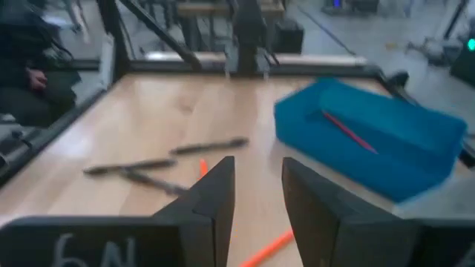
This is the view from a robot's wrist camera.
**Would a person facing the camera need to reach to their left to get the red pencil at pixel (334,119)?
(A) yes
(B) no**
A

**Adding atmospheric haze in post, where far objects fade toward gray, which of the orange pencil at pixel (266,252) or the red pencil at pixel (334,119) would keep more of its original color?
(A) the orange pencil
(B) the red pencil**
A

